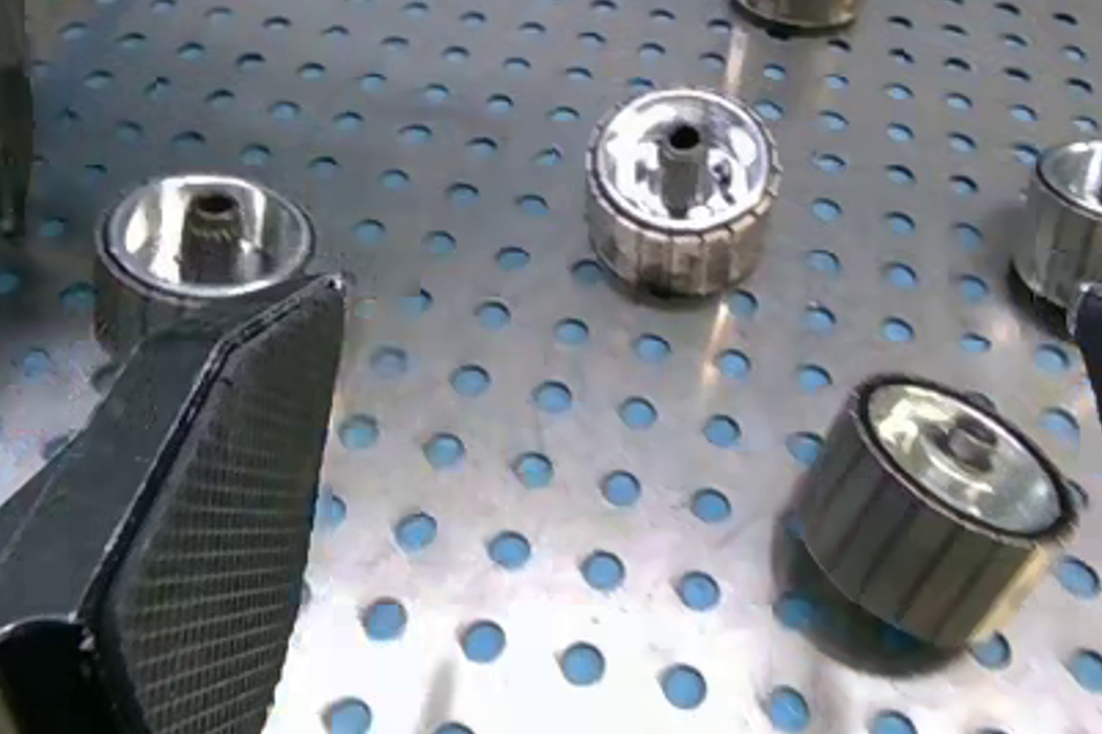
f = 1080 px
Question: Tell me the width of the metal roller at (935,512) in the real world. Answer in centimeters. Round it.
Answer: About 4 centimeters

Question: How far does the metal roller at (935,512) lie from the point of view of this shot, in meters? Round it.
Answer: About 0.15 meters

